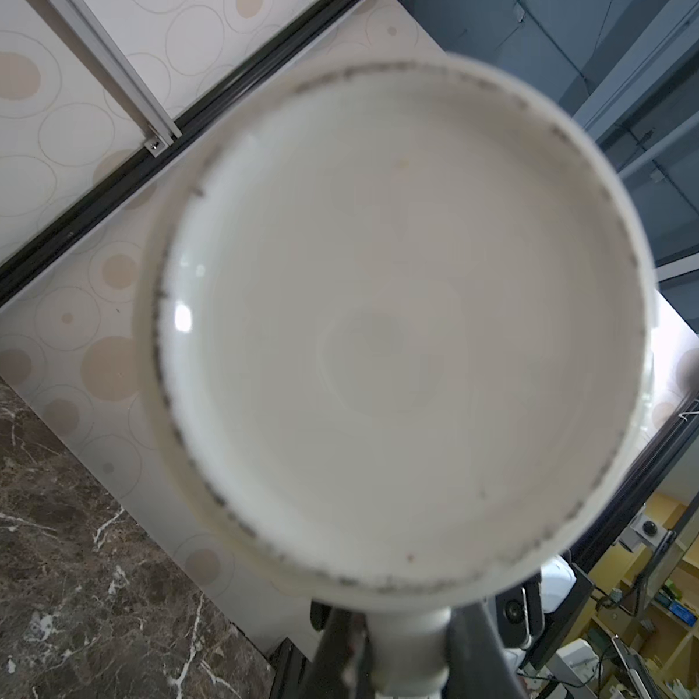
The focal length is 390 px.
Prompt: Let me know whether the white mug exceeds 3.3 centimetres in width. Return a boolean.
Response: True

